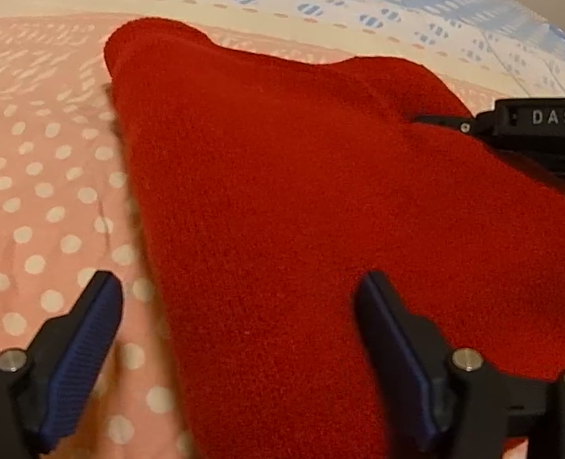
Judging from the image, how far is the spot at (165, 283) from the spot at (548, 343)? (Unit: millimetres)
121 millimetres
Of the spot at (10, 341) and the spot at (258, 430), which one is farther from the camera?
The spot at (10, 341)
camera to the spot at (548, 343) distance pls
(Unit: millimetres)
110 millimetres
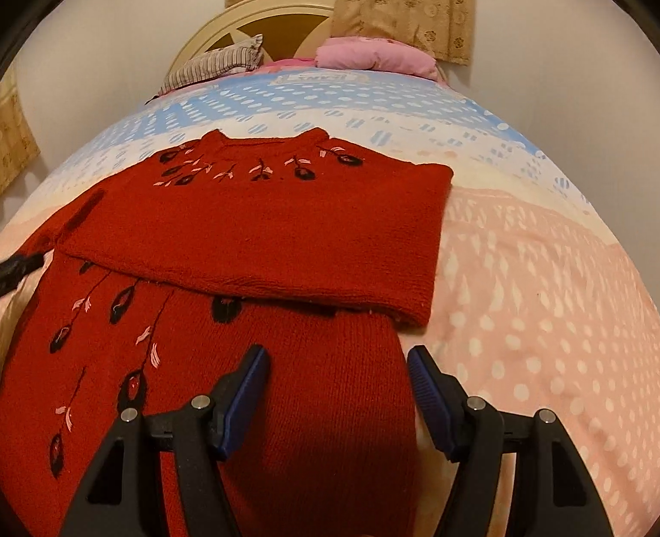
Judging from the image, how far is the spot at (528, 383) from the spot at (178, 399)? (Unit: millimetres)
174 millimetres
Of the spot at (178, 399) and the spot at (115, 278), which one is farther from the camera?
The spot at (115, 278)
camera to the spot at (368, 204) distance pls
(Unit: millimetres)
181 millimetres
